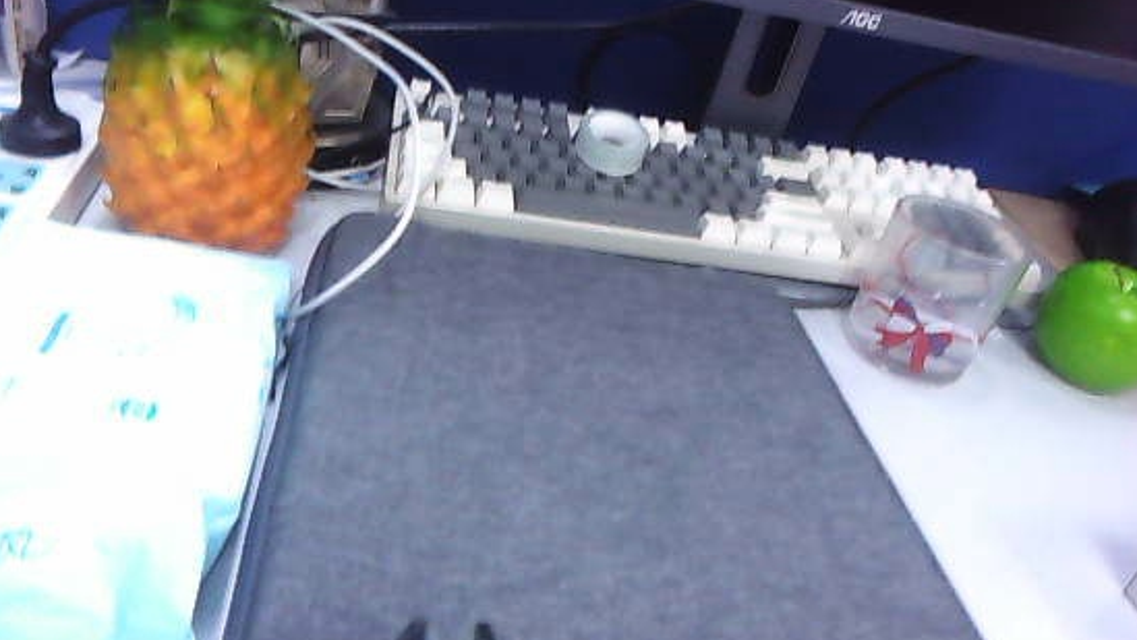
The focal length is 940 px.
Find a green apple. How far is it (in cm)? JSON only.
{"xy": [1111, 324], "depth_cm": 56.7}
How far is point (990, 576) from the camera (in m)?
0.428
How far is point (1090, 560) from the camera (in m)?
0.454
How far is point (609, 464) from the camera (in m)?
0.402
